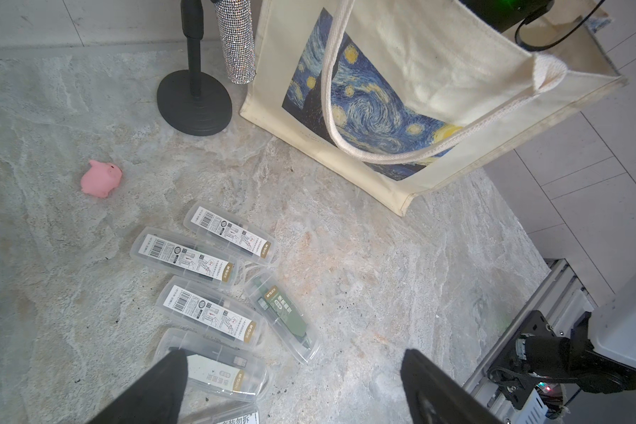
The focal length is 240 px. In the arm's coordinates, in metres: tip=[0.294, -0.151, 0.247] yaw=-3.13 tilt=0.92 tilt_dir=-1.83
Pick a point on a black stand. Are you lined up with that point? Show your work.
Black stand: pixel (194, 100)
Where the gripper would land if lowered straight down: (236, 341)
Offset right in the image ≈ -0.096 m
Offset up in the image ≈ 0.321 m
Image right, in the arm's axes = (cos(yaw), sin(yaw)) = (cos(-3.13), sin(-3.13)) = (-1.000, -0.012)
Image up, in the arm's axes = (-sin(yaw), cos(yaw)) = (0.012, -1.000)
Move = offset right * image right + offset up * image up = -0.096 * (-1.000, -0.012) + 0.321 * (0.012, -1.000) = (0.100, -0.320) m
New position = tip + move = (0.294, -0.151) + (0.100, -0.320) = (0.394, -0.471) m
Distance to move = sqrt(0.100^2 + (-0.320)^2) = 0.335 m
Lined up (within 0.02 m)? 0.335 >= 0.02, so no
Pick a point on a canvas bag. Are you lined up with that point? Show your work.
Canvas bag: pixel (427, 71)
Where the gripper would land if lowered straight down: (236, 341)
Offset right in the image ≈ 0.128 m
Offset up in the image ≈ 0.214 m
Image right, in the arm's axes = (cos(yaw), sin(yaw)) = (cos(-3.13), sin(-3.13)) = (-1.000, -0.012)
Image up, in the arm's axes = (-sin(yaw), cos(yaw)) = (0.012, -1.000)
Move = offset right * image right + offset up * image up = 0.128 * (-1.000, -0.012) + 0.214 * (0.012, -1.000) = (-0.125, -0.216) m
New position = tip + move = (0.294, -0.151) + (-0.125, -0.216) = (0.169, -0.367) m
Distance to move = sqrt((-0.125)^2 + (-0.216)^2) = 0.250 m
Lined up (within 0.02 m)? 0.250 >= 0.02, so no
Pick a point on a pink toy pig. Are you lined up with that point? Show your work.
Pink toy pig: pixel (100, 180)
Where the gripper would land if lowered straight down: (236, 341)
Offset right in the image ≈ -0.180 m
Offset up in the image ≈ 0.169 m
Image right, in the arm's axes = (cos(yaw), sin(yaw)) = (cos(-3.13), sin(-3.13)) = (-1.000, -0.012)
Image up, in the arm's axes = (-sin(yaw), cos(yaw)) = (0.012, -1.000)
Move = offset right * image right + offset up * image up = -0.180 * (-1.000, -0.012) + 0.169 * (0.012, -1.000) = (0.182, -0.167) m
New position = tip + move = (0.294, -0.151) + (0.182, -0.167) = (0.476, -0.318) m
Distance to move = sqrt(0.182^2 + (-0.167)^2) = 0.247 m
Lined up (within 0.02 m)? 0.247 >= 0.02, so no
